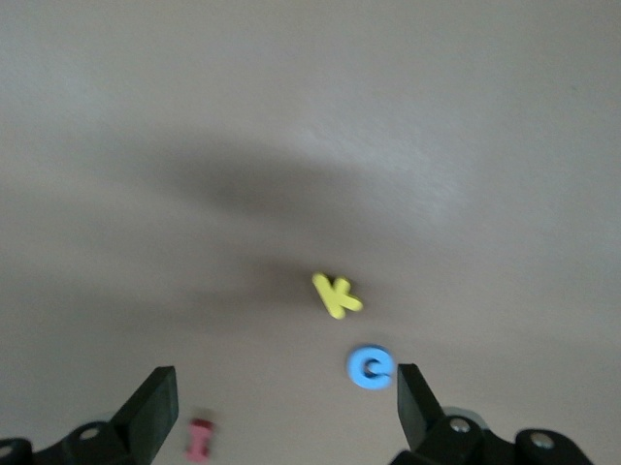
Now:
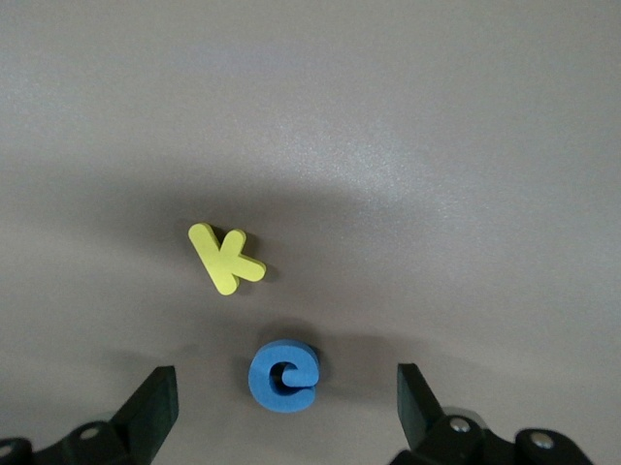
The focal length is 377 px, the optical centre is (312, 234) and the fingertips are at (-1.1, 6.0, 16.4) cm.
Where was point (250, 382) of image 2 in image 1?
[350, 370]
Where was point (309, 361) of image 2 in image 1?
[388, 359]
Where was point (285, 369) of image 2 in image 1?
[373, 363]
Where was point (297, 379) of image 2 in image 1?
[380, 369]
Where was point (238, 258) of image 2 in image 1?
[344, 296]
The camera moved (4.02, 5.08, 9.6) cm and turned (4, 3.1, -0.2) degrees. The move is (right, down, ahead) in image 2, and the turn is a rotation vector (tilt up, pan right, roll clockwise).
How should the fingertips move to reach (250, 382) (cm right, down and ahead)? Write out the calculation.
Same point in image 1: (350, 370)
Lens distortion: small
Corrected for the turn = (350, 370) rotated by (-4, -3.1, 0.2) degrees = (330, 400)
Disparity in x = 330 - 250 = 80 px
Pixels from centre = 330 - 312 = 18 px
Depth = (focal length · move right - pixels from centre · move ahead) / disparity = (377 · 4.02 - 18 · 9.6) / 80 = (1515.54 - 172.8) / 80 = 1342.74 / 80 = 16.8 cm
Right of the camera = (x - centre x) · depth / focal length = (250 - 312) · 16.8 / 377 = -2.8 cm
Down from the camera = (y - centre y) · depth / focal length = (382 - 234) · 16.8 / 377 = 6.6 cm
From the fingertips = (right, down, depth) - fingertips = (-2.8, 6.6, 16.8) - (-1.1, 6.0, 16.4) = (-1.7, 0.6, 0.4) cm
Between the fingers? yes
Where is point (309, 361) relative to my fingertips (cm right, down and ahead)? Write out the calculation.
Same point in image 1: (388, 359)
Lens distortion: small
Corrected for the turn = (388, 359) rotated by (-4, -3.1, 0.2) degrees = (368, 388)
Disparity in x = 368 - 309 = 59 px
Pixels from centre = 368 - 312 = 56 px
Depth = (focal length · move right - pixels from centre · move ahead) / disparity = (377 · 4.02 - 56 · 9.6) / 59 = (1515.54 - 537.6) / 59 = 977.94 / 59 = 16.6 cm
Right of the camera = (x - centre x) · depth / focal length = (309 - 312) · 16.6 / 377 = -0.1 cm
Down from the camera = (y - centre y) · depth / focal length = (361 - 234) · 16.6 / 377 = 5.6 cm
From the fingertips = (right, down, depth) - fingertips = (-0.1, 5.6, 16.6) - (-1.1, 6.0, 16.4) = (1.0, -0.4, 0.2) cm
Between the fingers? yes
